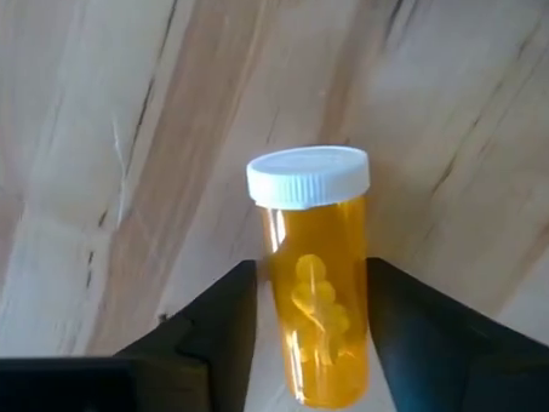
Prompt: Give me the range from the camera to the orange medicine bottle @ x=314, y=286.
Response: 9.0 centimetres

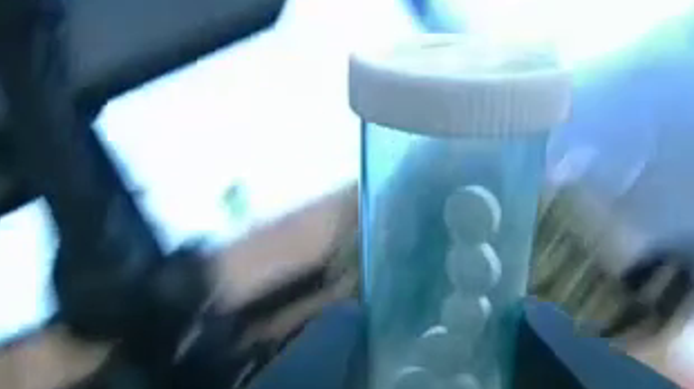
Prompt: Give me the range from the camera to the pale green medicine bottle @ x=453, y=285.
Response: 9.0 centimetres

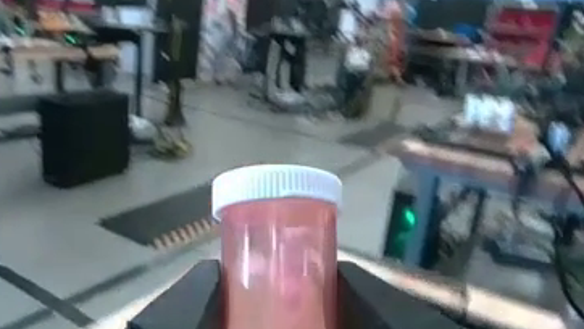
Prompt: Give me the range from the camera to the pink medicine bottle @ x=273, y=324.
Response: 9.6 centimetres

